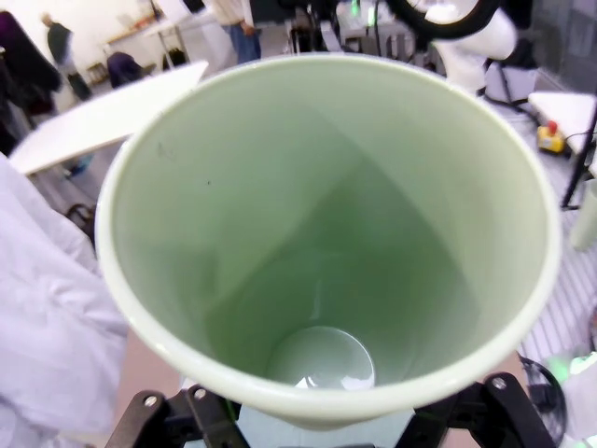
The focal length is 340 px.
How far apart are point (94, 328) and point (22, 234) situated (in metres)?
0.207

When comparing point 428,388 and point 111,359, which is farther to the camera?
point 111,359

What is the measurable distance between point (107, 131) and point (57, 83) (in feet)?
6.198

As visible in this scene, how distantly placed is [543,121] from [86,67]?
19.539ft

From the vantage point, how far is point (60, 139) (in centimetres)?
127.9

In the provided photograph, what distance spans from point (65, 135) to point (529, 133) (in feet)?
6.190

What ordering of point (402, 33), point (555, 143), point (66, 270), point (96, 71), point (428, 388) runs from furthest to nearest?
point (96, 71) → point (402, 33) → point (555, 143) → point (66, 270) → point (428, 388)

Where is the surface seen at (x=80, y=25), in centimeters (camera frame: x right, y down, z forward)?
(-329.3, -308.3, 370.8)

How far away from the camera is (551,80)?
2.476m

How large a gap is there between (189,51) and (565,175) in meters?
4.061

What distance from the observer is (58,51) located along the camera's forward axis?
3332 mm

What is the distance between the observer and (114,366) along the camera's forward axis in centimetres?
49.4

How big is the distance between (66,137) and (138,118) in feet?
1.504

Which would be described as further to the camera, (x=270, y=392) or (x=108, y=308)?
(x=108, y=308)

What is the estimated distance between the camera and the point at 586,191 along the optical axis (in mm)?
540

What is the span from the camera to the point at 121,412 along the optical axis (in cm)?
41.4

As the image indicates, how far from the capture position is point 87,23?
373.9cm

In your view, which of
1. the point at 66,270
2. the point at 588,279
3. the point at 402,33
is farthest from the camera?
the point at 402,33

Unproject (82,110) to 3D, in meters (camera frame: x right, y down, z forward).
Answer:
(-1.143, -0.630, 1.471)

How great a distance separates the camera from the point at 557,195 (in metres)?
0.726

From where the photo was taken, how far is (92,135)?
1180 mm

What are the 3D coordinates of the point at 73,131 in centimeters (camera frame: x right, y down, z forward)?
(-105.3, -46.0, 130.0)
